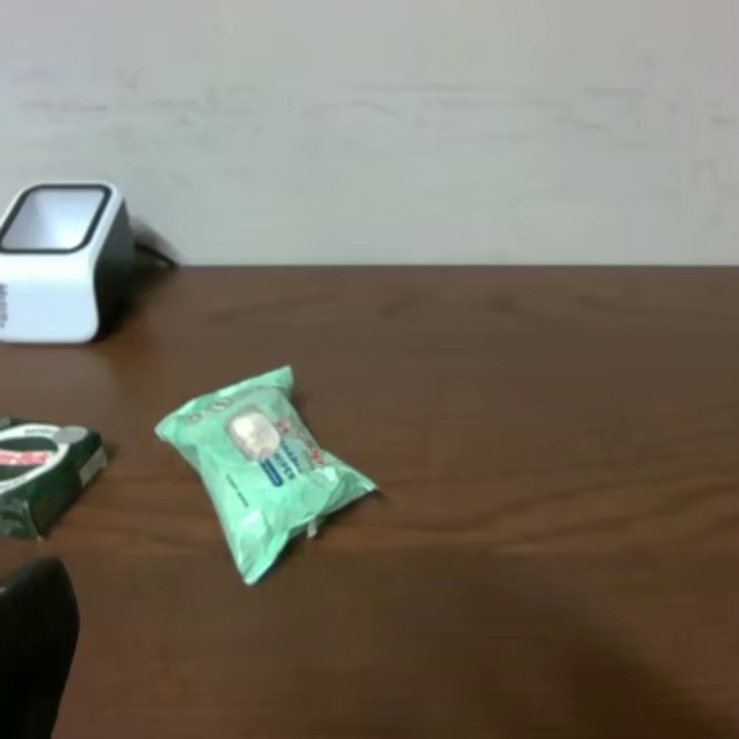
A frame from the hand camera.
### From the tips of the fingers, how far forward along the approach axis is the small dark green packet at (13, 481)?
19.6 cm

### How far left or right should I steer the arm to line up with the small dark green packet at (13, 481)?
18.7 cm to the left

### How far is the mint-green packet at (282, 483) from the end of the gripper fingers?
22.7 cm

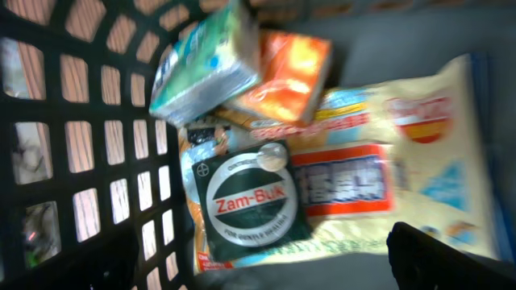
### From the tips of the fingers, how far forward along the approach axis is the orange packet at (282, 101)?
8.2 cm

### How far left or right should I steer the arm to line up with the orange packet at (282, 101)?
1.4 cm to the right

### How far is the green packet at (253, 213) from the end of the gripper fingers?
6.2 cm

